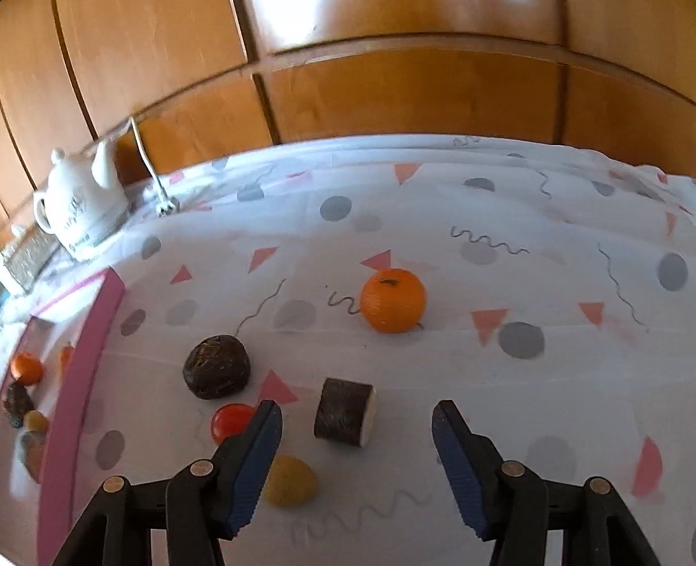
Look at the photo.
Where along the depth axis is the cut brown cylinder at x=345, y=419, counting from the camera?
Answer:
12.4 cm.
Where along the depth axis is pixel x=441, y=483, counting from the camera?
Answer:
11.9 cm.
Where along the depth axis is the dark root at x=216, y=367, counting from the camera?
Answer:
16.3 cm.
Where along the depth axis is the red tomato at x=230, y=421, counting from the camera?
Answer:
13.5 cm.
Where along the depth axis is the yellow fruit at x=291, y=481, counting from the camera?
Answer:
11.4 cm.
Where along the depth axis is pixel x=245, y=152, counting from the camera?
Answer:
41.7 cm.
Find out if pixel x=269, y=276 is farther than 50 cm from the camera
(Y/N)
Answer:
N.
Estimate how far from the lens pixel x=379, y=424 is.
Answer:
14.6 cm.
